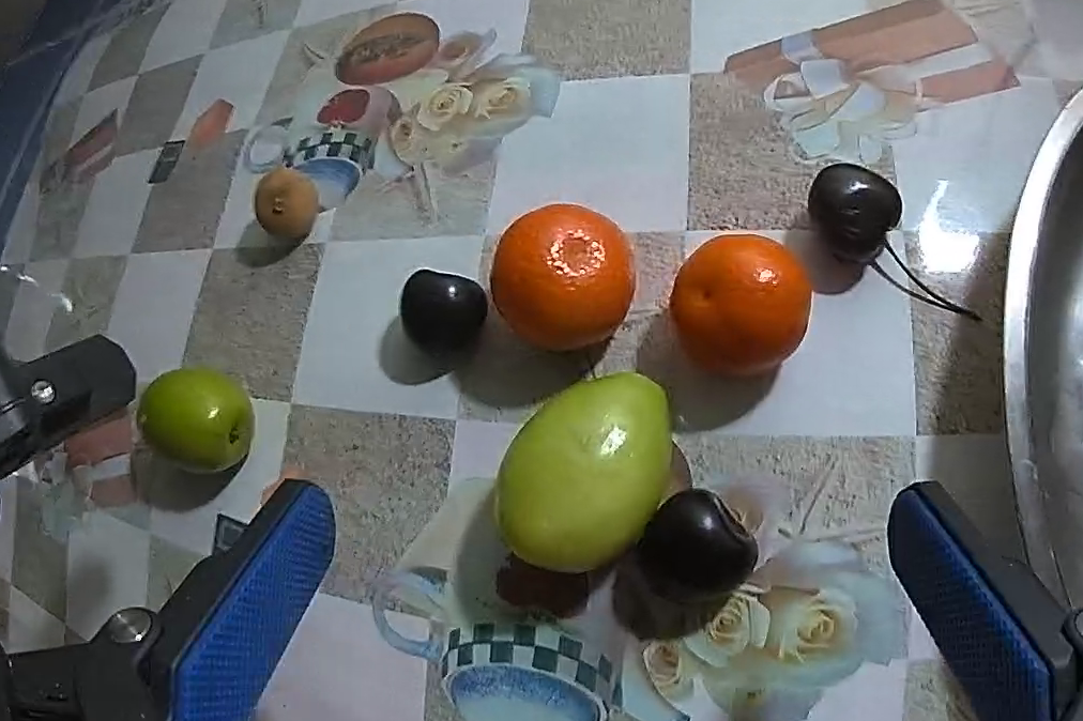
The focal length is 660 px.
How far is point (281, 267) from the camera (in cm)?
22.9
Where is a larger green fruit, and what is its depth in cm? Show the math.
Location: (583, 477)
Edges: (538, 566), (634, 373)
Span in pixels = sqrt((634 - 538)^2 + (566 - 373)^2) = 216 px
Real span ≈ 5.1 cm
Depth = focal length * real span / span in pixels = 660 * 5.1 / 216 = 15.6 cm
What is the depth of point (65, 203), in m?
0.293
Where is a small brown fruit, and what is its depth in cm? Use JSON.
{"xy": [286, 202], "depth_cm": 21.5}
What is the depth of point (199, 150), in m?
0.269
